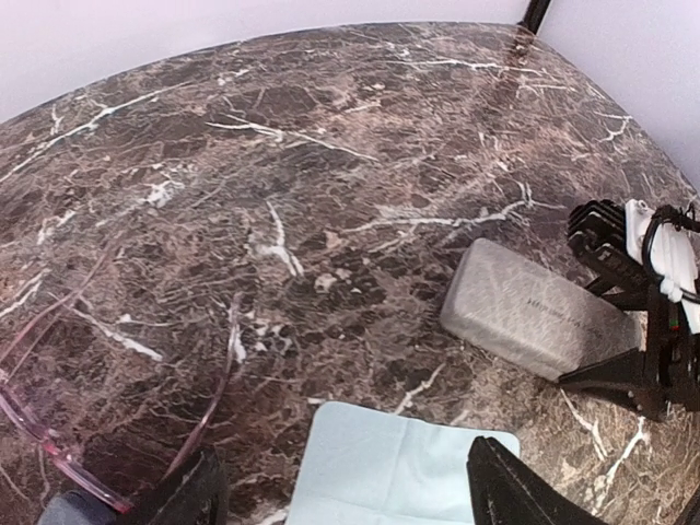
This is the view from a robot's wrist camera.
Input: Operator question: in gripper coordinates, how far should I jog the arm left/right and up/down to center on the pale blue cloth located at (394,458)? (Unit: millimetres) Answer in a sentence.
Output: To line the gripper up with the pale blue cloth located at (394,458) in its own frame, it should move 29 mm to the right and 103 mm down.
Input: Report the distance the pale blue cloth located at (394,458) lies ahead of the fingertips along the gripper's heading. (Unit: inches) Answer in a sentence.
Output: Along the gripper's pointing direction, the pale blue cloth located at (394,458) lies ahead of the fingertips by 3.0 in.
